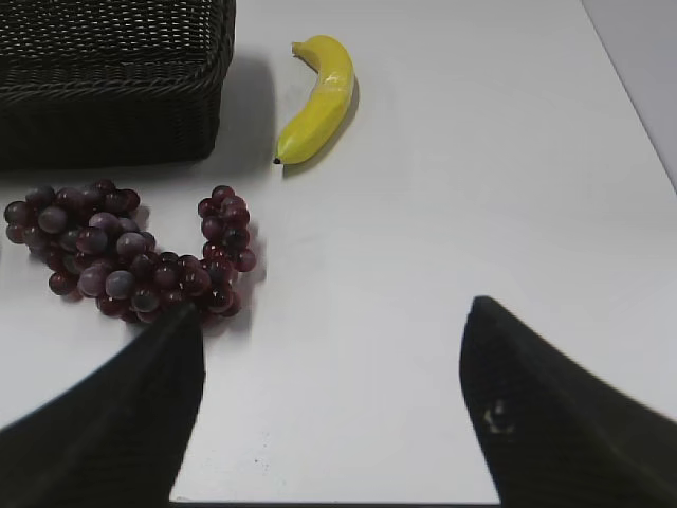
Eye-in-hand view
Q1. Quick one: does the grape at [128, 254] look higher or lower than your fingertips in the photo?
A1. Higher

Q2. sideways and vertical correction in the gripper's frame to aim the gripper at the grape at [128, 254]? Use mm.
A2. Left 133 millimeters and down 81 millimeters

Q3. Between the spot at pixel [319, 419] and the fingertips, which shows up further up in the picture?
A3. The fingertips

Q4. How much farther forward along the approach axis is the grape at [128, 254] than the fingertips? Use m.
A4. 0.212 meters

